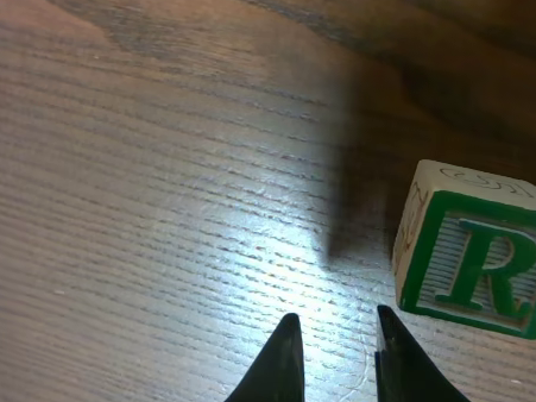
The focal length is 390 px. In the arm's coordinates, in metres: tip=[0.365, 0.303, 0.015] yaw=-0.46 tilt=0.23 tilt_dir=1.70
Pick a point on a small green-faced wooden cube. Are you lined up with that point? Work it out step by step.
Small green-faced wooden cube: at (490, 238)
Going straight down, the gripper lands at: (336, 299)
Error right in the picture ≈ 0.033 m
Error up in the picture ≈ 0.032 m
Picture right, in the arm's axes = (cos(yaw), sin(yaw)) = (cos(-0.46), sin(-0.46)) = (0.896, -0.444)
Picture up, in the arm's axes = (-sin(yaw), cos(yaw)) = (0.444, 0.896)
Move = error right × picture right + error up × picture up = 0.033 × (0.896, -0.444) + 0.032 × (0.444, 0.896) = (0.044, 0.014) m
Goal = tip + move = (0.365, 0.303) + (0.044, 0.014) = (0.409, 0.317) m
Distance to move = √(0.044² + 0.014²) = 0.046 m
Lined up (within 0.02 m)? 0.046 ≥ 0.02, so no
